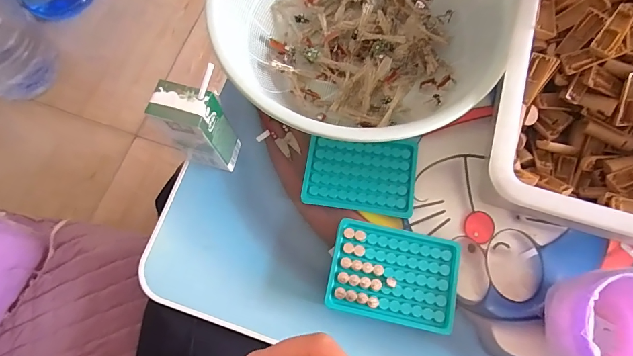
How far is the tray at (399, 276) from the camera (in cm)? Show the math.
Edge pixels: (331, 262), (456, 290)
Physical size ~ 13.5 cm
Size in pixels = sqrt((456 - 331)**2 + (290 - 262)**2) = 128 px
Focal length ~ 380 px
Distance from the camera = focal length * physical size / size in pixels = 380 * 13.5 / 128 = 40.1 cm
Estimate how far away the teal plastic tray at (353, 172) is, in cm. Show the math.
Edge pixels: (303, 176), (415, 176)
Physical size ~ 13.4 cm
Size in pixels = 415 - 303 = 112 px
Distance from the camera = focal length * physical size / size in pixels = 380 * 13.4 / 112 = 45.5 cm
